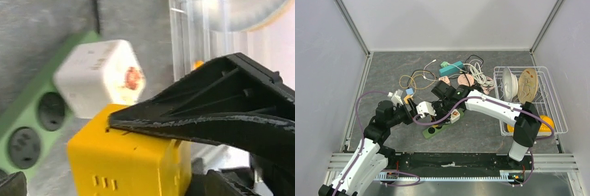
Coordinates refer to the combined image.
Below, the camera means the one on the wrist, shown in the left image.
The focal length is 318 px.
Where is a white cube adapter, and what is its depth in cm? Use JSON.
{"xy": [99, 76], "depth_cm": 26.3}
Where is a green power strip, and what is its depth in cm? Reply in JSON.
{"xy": [15, 149], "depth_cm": 26.3}
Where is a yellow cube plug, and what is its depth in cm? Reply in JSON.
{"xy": [129, 180], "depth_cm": 17.6}
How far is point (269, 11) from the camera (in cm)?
46.6
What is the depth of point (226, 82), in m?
0.174
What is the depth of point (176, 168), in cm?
18.9
